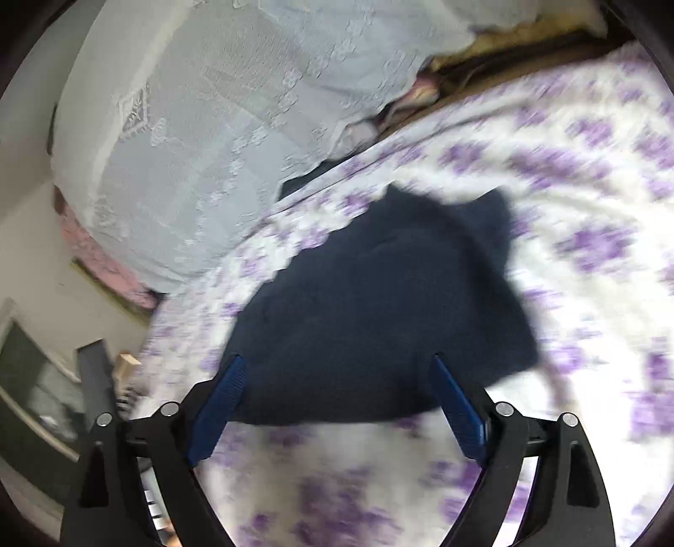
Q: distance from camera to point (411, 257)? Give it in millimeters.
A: 204 millimeters.
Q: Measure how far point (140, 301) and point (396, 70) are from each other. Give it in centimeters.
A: 171.9 centimeters.
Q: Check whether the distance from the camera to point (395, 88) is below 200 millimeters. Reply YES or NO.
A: NO.
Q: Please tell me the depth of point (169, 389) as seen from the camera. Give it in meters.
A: 0.417 meters.
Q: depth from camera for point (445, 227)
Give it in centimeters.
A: 20.2 centimeters.
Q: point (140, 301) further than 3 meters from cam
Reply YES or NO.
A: NO.
